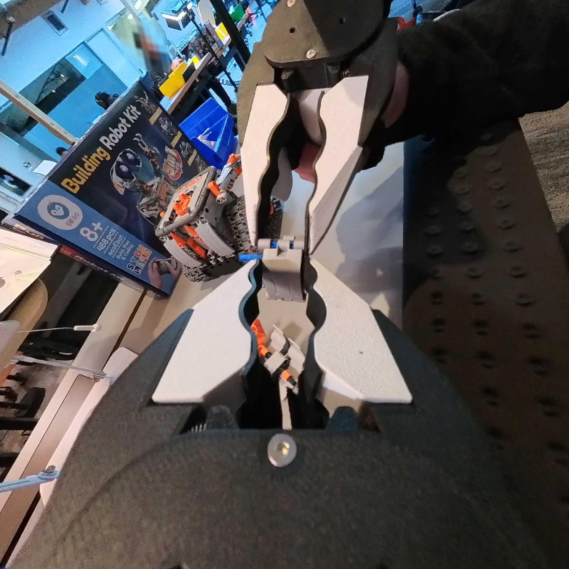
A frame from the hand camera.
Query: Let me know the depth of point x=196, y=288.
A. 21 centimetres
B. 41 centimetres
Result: B.
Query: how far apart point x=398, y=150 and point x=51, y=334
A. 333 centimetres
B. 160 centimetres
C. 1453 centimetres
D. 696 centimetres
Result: B.
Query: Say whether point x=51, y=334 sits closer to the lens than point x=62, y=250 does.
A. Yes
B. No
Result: B.
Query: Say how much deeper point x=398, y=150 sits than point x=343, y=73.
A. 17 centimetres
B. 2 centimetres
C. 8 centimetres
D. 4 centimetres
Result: A.
